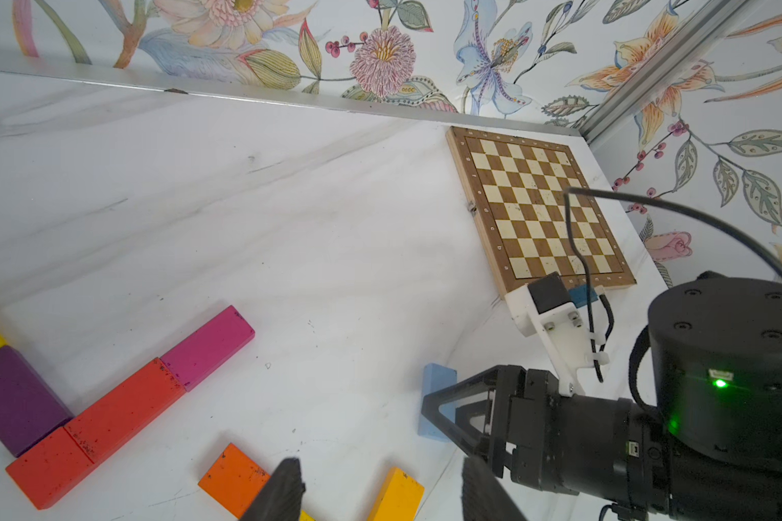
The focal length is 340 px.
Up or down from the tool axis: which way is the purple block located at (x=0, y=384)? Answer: down
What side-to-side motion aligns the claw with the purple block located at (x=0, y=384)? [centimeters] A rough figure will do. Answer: left: 23 cm
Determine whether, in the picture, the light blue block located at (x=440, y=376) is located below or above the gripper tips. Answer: above
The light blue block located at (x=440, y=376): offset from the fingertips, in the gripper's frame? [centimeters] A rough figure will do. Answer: right: 5 cm, down: 13 cm, forward: 19 cm
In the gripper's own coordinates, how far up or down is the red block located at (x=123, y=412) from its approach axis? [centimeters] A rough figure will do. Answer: down: 8 cm
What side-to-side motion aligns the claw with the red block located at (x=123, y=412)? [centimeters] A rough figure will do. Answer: left: 17 cm
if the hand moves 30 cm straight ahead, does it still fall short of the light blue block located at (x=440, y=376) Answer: no
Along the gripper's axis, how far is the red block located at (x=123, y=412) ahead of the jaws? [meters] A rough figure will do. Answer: 0.10 m
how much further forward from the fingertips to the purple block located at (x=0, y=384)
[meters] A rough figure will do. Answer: 0.10 m
